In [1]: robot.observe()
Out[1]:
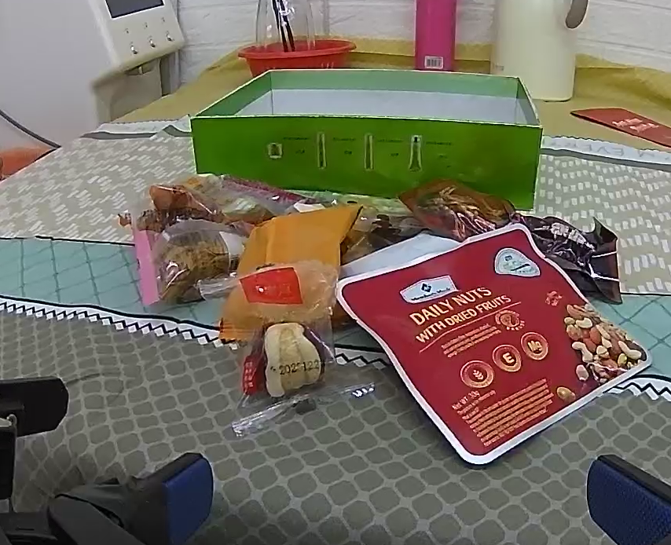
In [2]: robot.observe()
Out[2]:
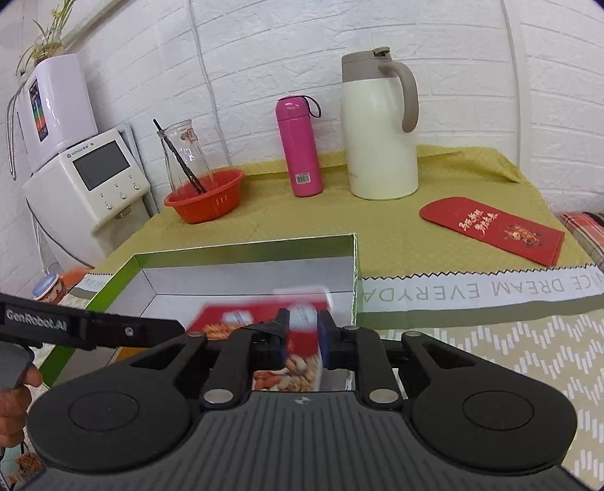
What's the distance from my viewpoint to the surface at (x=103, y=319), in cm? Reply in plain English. About 10.9 centimeters.
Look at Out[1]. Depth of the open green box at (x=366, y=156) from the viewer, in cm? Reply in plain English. The open green box at (x=366, y=156) sits about 44.5 centimeters away.
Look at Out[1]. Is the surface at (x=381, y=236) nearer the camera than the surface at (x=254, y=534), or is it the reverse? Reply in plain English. Pretty sure it's the surface at (x=254, y=534).
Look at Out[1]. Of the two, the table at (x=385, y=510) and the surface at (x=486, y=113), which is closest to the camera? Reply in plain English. The table at (x=385, y=510) is nearer.
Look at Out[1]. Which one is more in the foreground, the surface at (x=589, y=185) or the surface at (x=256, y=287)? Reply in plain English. The surface at (x=256, y=287) is closest.
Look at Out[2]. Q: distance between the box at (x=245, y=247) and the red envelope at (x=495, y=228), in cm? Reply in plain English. Straight line: 32.2 centimeters.
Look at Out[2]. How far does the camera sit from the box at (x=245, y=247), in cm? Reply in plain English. The camera is 27.8 centimeters from the box at (x=245, y=247).
